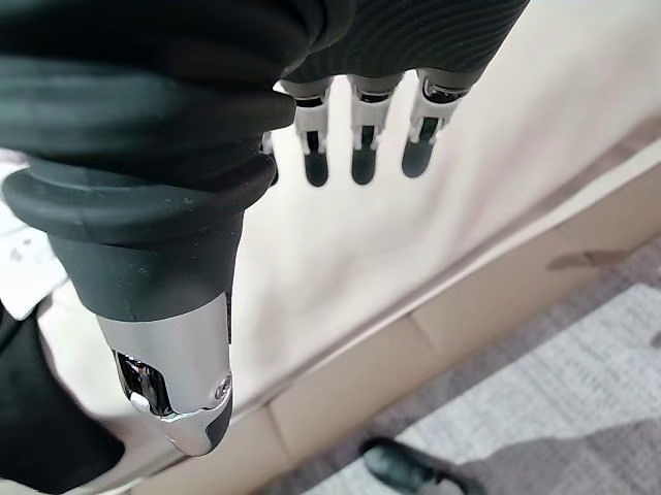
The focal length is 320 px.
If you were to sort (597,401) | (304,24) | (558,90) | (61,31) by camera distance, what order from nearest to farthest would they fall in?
1. (61,31)
2. (304,24)
3. (558,90)
4. (597,401)

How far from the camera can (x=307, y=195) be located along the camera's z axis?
1.020 ft

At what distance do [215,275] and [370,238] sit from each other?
0.860 ft

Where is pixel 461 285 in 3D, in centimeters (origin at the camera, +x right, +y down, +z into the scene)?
(17.6, 2.8, 39.8)

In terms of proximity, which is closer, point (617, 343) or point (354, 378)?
point (354, 378)

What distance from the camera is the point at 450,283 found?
0.393 meters

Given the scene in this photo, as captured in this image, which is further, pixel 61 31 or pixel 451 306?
pixel 451 306

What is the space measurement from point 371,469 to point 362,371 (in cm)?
27.4

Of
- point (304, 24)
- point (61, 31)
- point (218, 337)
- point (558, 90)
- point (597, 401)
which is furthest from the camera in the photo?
point (597, 401)

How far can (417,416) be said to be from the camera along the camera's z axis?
57.4 cm

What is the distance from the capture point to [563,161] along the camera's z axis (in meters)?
0.346

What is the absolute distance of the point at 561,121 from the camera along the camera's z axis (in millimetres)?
316

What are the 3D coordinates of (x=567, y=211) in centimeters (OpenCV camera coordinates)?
(31.1, -6.3, 40.7)

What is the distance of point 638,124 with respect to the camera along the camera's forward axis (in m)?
0.349

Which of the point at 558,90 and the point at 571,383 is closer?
the point at 558,90

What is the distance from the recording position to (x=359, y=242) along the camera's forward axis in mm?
318

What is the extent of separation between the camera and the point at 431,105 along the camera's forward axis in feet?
0.412

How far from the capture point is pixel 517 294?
1.312 ft

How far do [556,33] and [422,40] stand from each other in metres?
0.342

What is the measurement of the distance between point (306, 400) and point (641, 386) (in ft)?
1.799

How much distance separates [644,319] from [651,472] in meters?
0.240

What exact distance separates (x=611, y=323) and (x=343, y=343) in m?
0.511

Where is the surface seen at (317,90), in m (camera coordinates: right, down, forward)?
(0.000, -0.055, 0.104)
